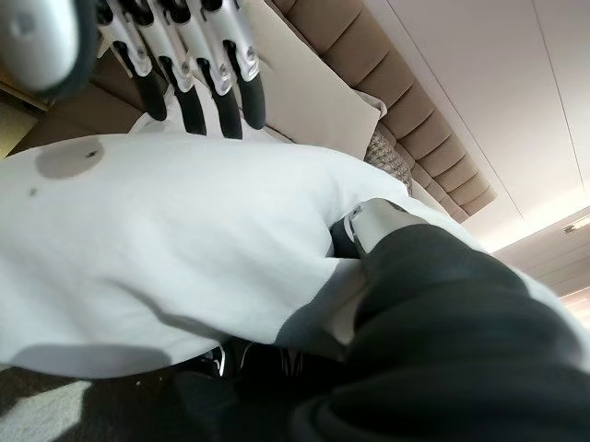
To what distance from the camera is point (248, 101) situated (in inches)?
4.93

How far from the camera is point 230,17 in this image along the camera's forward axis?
109 mm

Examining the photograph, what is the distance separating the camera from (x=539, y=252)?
2242mm

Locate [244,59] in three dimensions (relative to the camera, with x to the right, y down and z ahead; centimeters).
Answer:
(-1.8, -6.8, 11.6)

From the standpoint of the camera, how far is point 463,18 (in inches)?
45.41

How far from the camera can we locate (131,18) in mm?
116

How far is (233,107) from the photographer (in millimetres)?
142

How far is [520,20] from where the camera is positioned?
117.7 centimetres

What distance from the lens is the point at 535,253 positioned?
7.418ft

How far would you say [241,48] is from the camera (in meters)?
0.11
